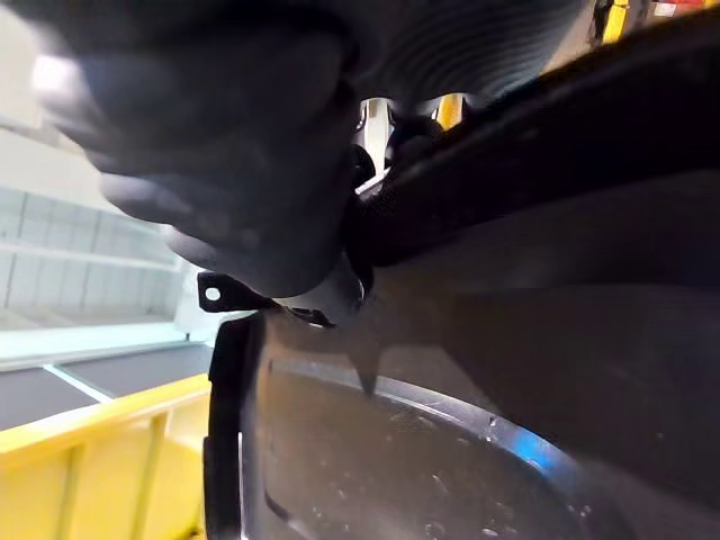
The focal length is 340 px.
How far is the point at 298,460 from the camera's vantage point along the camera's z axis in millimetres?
153

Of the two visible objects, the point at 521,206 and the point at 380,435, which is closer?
the point at 521,206

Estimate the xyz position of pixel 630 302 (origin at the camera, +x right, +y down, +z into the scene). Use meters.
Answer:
(0.053, 0.004, 0.065)

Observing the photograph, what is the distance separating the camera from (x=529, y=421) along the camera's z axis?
0.08 meters

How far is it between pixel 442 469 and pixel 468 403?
2.5cm

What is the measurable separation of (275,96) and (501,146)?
0.04 meters

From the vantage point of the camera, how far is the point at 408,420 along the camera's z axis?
4.20 inches

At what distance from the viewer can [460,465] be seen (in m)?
0.10

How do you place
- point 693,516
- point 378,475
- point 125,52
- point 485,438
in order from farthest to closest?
point 378,475, point 485,438, point 693,516, point 125,52

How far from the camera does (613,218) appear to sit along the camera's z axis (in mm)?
62

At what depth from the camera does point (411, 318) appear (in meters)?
0.10

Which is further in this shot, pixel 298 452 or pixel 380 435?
pixel 298 452

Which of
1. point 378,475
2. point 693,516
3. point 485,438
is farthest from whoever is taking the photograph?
point 378,475

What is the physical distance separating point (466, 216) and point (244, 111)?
4.6cm

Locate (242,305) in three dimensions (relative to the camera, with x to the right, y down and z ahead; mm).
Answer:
(-46, 10, 144)

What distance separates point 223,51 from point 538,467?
100mm

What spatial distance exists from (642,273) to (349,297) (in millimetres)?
65

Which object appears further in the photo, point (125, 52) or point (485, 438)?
point (485, 438)

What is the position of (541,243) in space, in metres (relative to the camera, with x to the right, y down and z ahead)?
(0.039, -0.008, 0.070)

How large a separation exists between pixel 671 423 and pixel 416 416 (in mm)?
59

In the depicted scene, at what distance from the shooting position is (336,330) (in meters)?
0.12

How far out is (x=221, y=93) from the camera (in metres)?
0.04

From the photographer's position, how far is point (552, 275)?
2.80 inches
